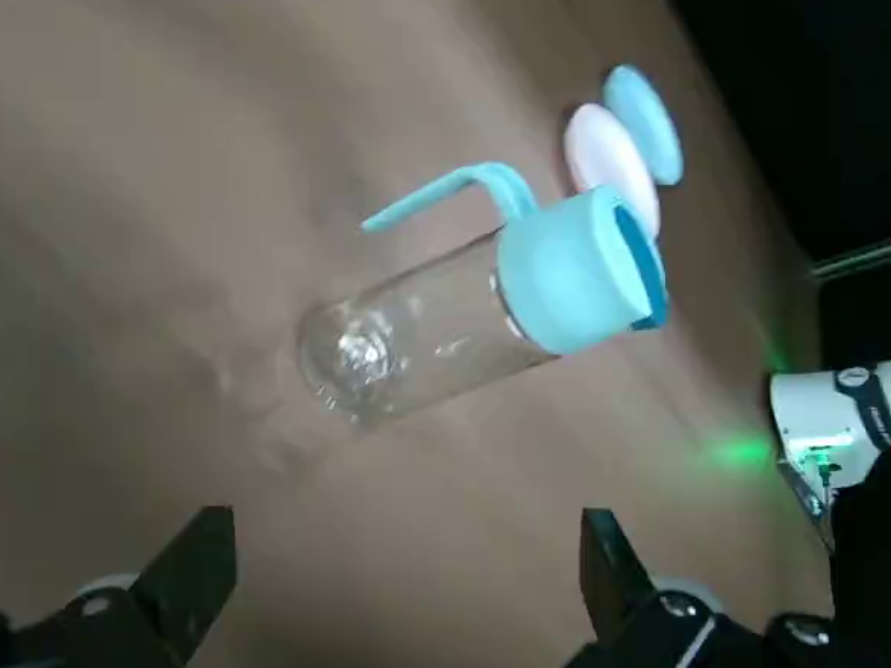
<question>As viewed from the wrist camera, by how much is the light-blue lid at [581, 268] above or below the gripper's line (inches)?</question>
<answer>Moving 2.5 inches up aligns it.</answer>
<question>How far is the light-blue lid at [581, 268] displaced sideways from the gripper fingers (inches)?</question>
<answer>Roughly 2.4 inches right for the light-blue lid at [581, 268].</answer>
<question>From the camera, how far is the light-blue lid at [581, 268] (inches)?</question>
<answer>Estimated at 9.4 inches.</answer>
